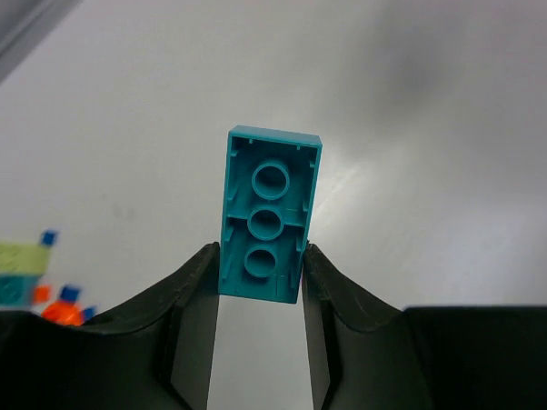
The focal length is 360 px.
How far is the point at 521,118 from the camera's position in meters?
0.40

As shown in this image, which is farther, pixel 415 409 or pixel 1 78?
pixel 1 78

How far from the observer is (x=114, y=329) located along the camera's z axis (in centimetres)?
6.2

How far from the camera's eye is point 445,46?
0.42m

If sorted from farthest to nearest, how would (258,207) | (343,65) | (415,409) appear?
1. (343,65)
2. (258,207)
3. (415,409)

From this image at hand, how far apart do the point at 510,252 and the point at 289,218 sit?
350 mm

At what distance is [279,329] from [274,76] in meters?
0.28

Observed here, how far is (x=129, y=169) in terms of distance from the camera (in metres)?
0.40

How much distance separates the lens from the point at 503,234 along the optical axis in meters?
0.38

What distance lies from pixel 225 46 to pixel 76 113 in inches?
7.58

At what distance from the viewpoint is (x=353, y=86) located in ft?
1.36

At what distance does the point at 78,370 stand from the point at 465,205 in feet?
1.35

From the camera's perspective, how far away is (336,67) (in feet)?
1.38

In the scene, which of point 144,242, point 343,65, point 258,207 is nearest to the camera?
point 258,207

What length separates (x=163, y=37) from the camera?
1.423ft

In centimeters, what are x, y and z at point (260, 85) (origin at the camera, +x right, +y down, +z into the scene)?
(-1.5, -14.0, 41.8)

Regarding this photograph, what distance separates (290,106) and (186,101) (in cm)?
12.1

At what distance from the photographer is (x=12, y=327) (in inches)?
1.43

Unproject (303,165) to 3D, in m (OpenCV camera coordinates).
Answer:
(0.011, -0.014, 0.125)

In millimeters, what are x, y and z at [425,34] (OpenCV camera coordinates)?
(183, -205, 424)

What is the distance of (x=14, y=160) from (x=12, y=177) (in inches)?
0.81

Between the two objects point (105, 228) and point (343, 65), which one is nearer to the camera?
point (105, 228)

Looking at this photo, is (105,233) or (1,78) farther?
(1,78)
